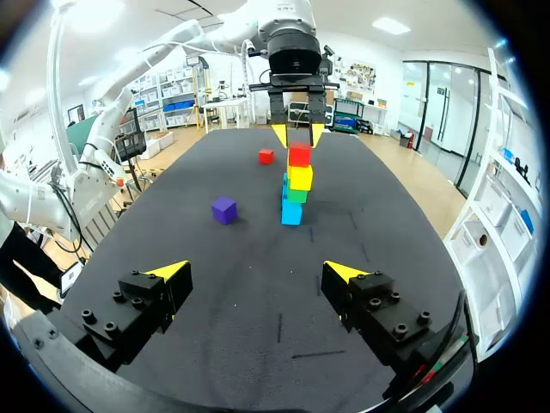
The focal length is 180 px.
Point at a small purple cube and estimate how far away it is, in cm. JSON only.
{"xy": [224, 208], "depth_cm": 28.2}
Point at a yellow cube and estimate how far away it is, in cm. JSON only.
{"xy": [301, 176], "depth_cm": 25.8}
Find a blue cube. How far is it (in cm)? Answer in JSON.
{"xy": [290, 217], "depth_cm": 28.7}
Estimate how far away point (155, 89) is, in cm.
361.1
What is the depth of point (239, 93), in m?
3.19
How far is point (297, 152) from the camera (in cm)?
25.0
